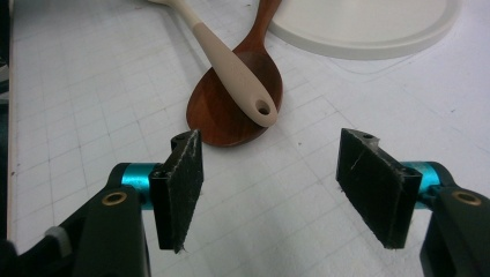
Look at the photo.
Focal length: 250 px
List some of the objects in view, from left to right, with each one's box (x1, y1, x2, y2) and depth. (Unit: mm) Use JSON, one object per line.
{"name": "beige handled utensil", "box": [149, 0, 277, 127], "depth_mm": 171}
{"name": "brown wooden spoon", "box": [186, 0, 283, 147], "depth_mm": 192}
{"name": "white plastic lid", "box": [269, 0, 462, 60], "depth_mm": 234}

